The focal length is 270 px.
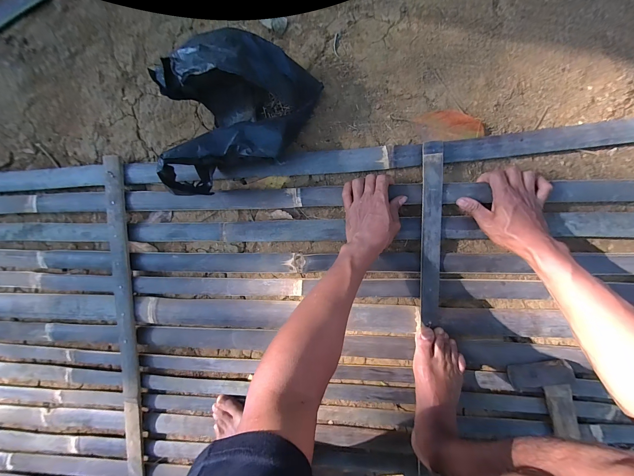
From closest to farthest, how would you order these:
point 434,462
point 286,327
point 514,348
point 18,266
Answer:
point 286,327 → point 434,462 → point 514,348 → point 18,266

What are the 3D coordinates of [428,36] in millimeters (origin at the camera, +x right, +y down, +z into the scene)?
(182, -329, 440)

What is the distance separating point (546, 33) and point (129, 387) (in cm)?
98.0

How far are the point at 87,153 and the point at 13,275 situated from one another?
309 mm

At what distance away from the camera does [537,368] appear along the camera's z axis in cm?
45.9

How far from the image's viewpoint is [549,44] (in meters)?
0.418

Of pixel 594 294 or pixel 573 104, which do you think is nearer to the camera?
pixel 594 294

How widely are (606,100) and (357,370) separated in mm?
607

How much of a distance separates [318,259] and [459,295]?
259 millimetres

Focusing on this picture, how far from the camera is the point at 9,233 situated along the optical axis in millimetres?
568

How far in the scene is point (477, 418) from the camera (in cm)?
51.2

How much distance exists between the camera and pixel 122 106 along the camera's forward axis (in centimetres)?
52.6

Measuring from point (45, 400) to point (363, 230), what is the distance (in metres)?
0.817

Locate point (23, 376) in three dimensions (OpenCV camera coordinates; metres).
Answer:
(-0.664, 0.313, 0.609)

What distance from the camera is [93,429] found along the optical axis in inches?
24.22

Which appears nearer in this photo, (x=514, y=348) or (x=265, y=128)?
(x=265, y=128)

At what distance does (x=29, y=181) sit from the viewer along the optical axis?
53.8cm

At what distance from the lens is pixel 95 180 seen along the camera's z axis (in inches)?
20.69

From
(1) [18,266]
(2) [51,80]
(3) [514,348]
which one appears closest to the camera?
(3) [514,348]

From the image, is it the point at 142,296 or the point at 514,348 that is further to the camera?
the point at 142,296

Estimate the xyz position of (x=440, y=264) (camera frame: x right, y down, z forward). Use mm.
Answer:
(211, 45, 460)

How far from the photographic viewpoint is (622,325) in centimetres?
28.0

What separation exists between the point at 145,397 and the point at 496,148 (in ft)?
2.715
